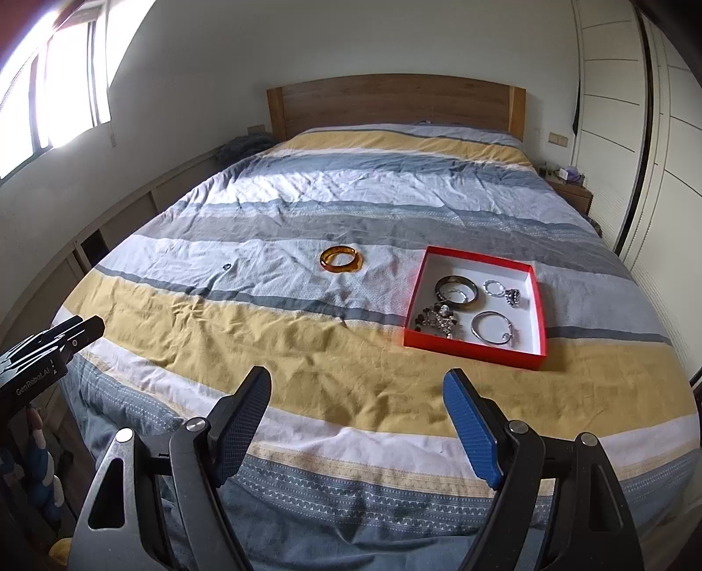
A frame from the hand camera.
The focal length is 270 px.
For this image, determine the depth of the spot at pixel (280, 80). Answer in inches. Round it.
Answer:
It's 58 inches away.
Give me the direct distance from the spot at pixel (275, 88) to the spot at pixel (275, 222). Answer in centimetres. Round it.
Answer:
Looks like 165 centimetres.
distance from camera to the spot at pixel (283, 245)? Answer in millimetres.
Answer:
About 582 millimetres.
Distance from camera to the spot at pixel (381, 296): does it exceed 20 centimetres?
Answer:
Yep.
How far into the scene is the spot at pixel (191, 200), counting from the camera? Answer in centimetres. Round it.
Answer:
It's roughly 92 centimetres from the lens.
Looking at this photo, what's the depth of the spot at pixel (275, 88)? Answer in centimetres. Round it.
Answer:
About 150 centimetres from the camera.
